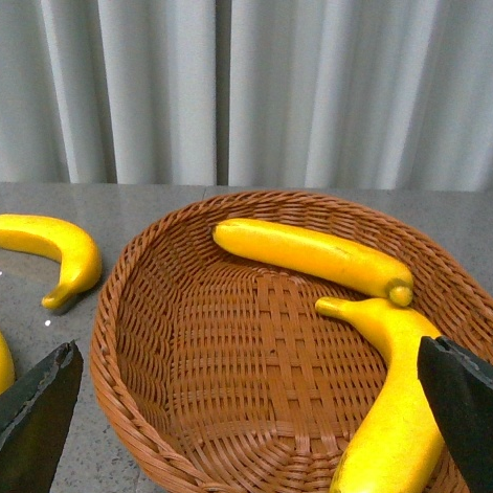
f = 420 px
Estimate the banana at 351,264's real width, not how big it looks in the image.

0.039 m

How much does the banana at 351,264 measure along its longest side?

0.177 m

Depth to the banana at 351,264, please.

0.352 m

